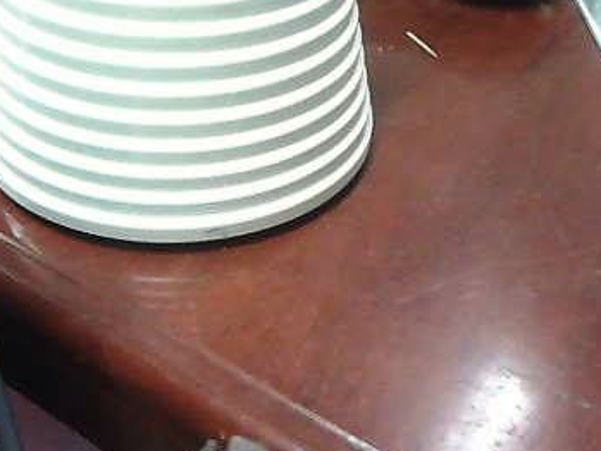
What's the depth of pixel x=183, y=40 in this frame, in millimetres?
256

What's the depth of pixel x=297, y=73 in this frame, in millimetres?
284

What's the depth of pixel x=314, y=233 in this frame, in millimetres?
306

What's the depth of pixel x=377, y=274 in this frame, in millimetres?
289

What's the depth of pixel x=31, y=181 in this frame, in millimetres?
297

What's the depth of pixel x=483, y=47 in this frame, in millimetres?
430

